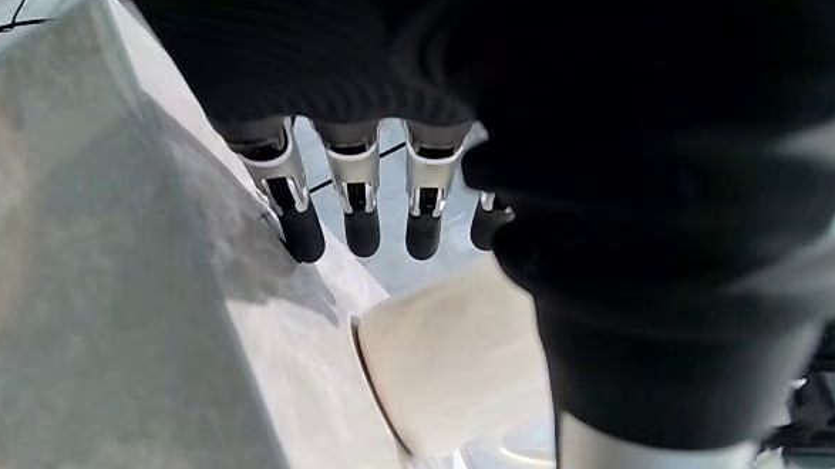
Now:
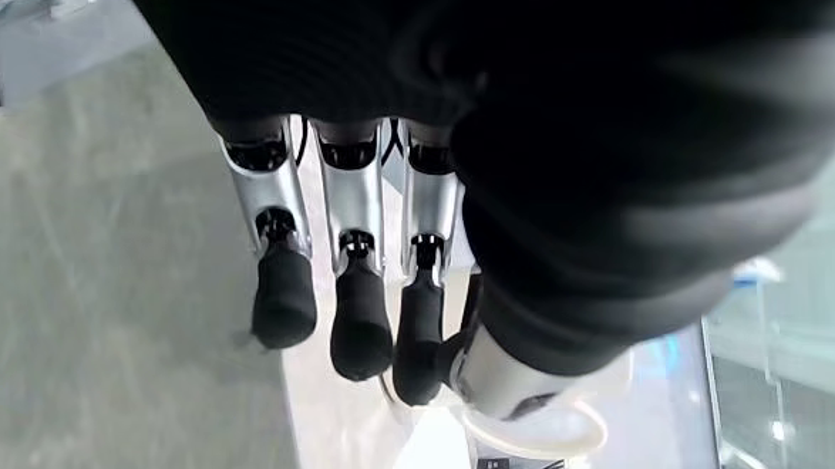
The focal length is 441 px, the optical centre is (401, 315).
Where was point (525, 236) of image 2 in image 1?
on the gripper
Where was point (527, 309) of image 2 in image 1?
on the gripper
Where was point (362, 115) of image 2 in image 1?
on the gripper
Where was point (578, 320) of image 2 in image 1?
on the gripper
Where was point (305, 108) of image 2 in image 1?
on the gripper
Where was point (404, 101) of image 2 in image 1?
on the gripper
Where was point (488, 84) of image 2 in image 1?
on the gripper
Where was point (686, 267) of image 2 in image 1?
on the gripper
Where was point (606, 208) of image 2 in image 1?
on the gripper
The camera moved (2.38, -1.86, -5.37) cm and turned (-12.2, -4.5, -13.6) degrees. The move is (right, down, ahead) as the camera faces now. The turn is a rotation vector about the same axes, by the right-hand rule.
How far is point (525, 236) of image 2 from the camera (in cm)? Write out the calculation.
Same point in image 1: it moves with the camera, so can't triangulate
Depth by eye ≈ 5.5 cm
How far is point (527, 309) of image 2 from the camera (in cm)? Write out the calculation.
Same point in image 1: it moves with the camera, so can't triangulate
Depth by eye ≈ 6.5 cm
